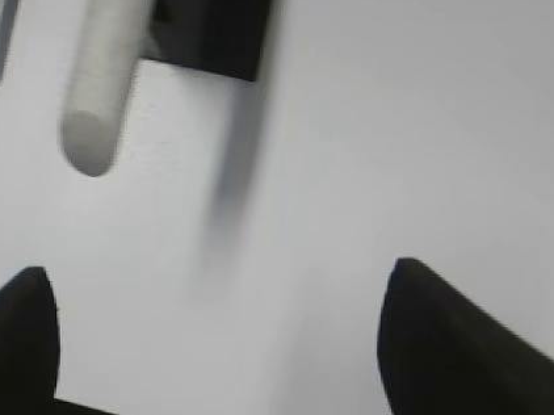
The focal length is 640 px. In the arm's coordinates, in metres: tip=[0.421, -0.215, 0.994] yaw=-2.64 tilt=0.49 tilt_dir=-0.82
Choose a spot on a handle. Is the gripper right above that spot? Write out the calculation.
Handle: at (113, 36)
Going straight down, the gripper lands at: (267, 248)
Offset right in the picture ~ -0.020 m
Offset up in the picture ~ 0.053 m
Picture right, in the arm's axes = (cos(yaw), sin(yaw)) = (cos(-2.64), sin(-2.64)) = (-0.877, -0.481)
Picture up, in the arm's axes = (-sin(yaw), cos(yaw)) = (0.481, -0.877)
Move = offset right * picture right + offset up * picture up = -0.020 * (-0.877, -0.481) + 0.053 * (0.481, -0.877) = (0.043, -0.037) m
Goal = tip + move = (0.421, -0.215) + (0.043, -0.037) = (0.464, -0.252) m
Distance to move = sqrt(0.043**2 + (-0.037)**2) = 0.057 m
Lined up (within 0.02 m)? 0.057 >= 0.02, so no
